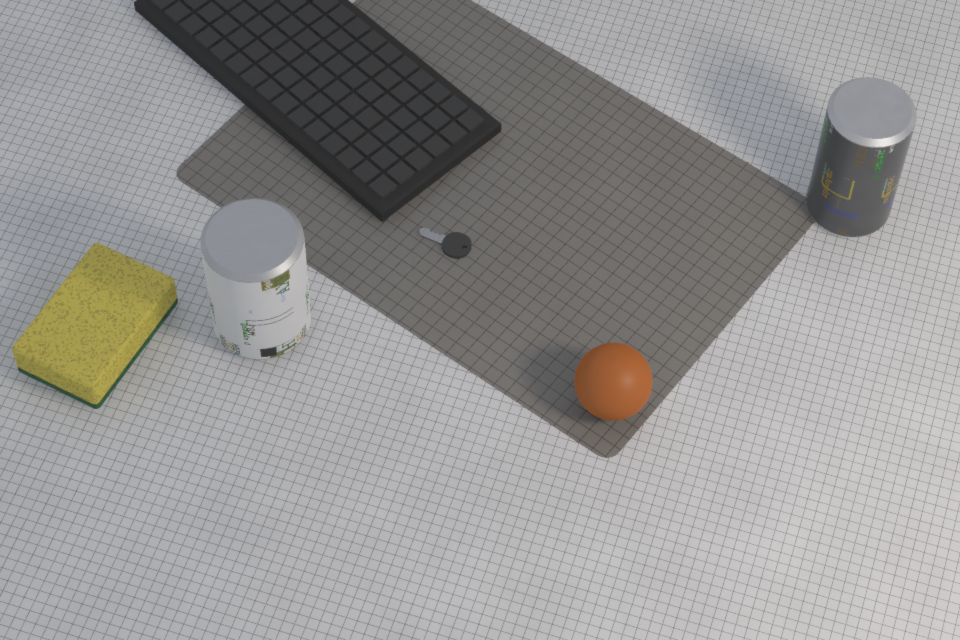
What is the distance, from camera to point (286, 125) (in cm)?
175.1

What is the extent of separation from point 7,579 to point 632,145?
596 mm

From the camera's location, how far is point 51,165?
5.722 feet

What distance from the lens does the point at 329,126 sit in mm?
1751

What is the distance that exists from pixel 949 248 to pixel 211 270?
57.4cm

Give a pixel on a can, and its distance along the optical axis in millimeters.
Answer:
(256,278), 1556 millimeters

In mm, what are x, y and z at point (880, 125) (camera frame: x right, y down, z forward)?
(294, -143, 1621)

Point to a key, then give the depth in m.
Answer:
(450, 242), 1.704 m

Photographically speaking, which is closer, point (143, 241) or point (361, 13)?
point (143, 241)

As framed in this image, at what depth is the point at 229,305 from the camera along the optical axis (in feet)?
5.213

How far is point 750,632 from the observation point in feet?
5.015

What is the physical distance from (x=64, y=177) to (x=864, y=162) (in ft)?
2.037

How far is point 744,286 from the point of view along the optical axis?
1688 mm

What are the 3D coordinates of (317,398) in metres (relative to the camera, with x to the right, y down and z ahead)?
(-0.120, 0.058, 1.629)

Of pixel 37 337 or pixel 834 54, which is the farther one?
pixel 834 54

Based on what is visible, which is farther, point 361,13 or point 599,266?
point 361,13

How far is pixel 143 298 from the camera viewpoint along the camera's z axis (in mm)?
1638

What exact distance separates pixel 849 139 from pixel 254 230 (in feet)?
1.442

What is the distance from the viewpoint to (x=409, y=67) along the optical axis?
70.15 inches
